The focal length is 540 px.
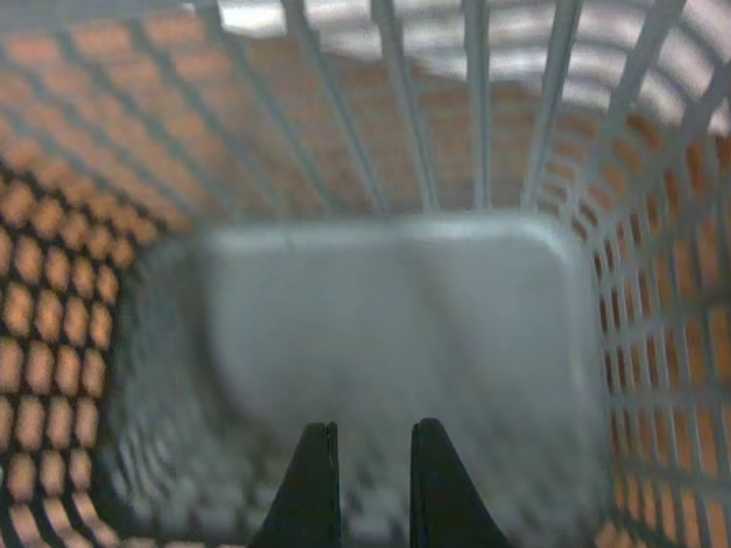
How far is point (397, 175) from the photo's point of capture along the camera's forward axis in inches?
13.65

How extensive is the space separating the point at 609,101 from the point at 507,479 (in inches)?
9.46

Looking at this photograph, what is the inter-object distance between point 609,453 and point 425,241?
189 mm

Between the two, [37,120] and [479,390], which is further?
[479,390]

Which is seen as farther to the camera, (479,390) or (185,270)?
(185,270)

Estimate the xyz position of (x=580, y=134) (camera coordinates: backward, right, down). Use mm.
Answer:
(-273, 112, -73)

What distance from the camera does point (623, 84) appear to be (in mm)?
230

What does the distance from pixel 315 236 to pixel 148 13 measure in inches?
8.62

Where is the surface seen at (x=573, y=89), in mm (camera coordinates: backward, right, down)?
(-241, 96, -85)

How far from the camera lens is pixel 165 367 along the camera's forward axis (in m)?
0.420

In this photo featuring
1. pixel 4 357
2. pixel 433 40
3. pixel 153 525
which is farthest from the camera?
pixel 153 525

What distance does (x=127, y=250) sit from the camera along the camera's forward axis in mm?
425

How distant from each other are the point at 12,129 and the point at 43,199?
0.204 ft

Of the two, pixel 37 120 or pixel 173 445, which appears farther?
pixel 173 445

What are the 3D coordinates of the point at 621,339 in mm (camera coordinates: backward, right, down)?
(-311, 152, 39)

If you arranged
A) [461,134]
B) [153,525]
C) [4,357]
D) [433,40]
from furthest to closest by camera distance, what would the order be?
1. [153,525]
2. [4,357]
3. [461,134]
4. [433,40]

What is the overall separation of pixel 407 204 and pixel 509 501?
0.210 metres

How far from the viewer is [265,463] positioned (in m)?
0.388

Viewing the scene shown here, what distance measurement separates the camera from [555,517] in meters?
0.334

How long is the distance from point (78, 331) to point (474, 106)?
1.035ft

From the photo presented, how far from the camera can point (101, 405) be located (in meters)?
0.405

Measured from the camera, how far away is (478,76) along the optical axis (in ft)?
0.815

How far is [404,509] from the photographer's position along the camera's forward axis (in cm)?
35.8
